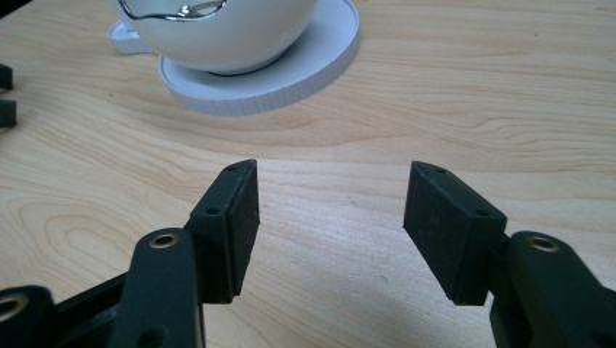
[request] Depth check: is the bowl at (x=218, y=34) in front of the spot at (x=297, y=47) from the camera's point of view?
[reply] yes
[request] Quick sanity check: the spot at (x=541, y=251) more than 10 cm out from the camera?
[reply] no
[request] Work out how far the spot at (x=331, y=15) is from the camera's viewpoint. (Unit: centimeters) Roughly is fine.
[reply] 26
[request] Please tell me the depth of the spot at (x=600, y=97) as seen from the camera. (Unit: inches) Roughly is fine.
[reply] 7
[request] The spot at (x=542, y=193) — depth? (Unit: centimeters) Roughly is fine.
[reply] 15
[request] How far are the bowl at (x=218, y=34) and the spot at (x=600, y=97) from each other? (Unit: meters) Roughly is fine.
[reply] 0.22
